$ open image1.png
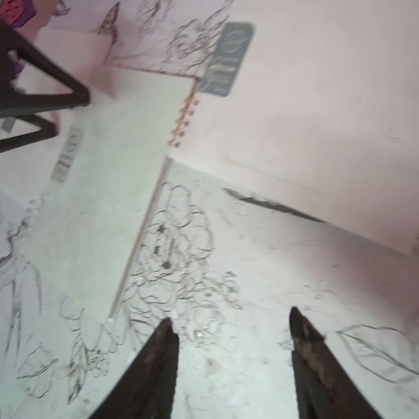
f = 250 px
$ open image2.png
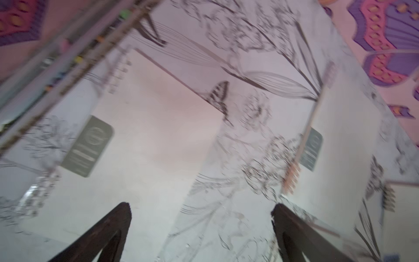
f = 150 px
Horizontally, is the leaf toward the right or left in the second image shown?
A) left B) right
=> B
